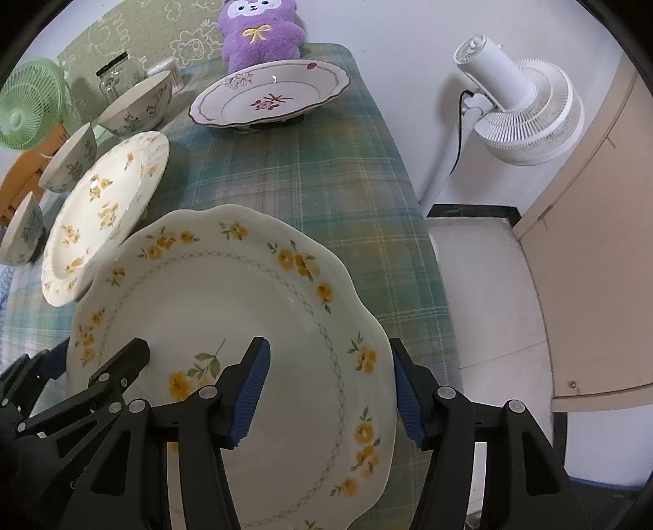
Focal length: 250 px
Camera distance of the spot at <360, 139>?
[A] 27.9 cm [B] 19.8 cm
B
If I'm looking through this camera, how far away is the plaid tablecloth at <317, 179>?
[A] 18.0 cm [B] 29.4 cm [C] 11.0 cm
A
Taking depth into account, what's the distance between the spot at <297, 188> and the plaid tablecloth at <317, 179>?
1.7 cm
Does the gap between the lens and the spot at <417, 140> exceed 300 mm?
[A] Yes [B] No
A
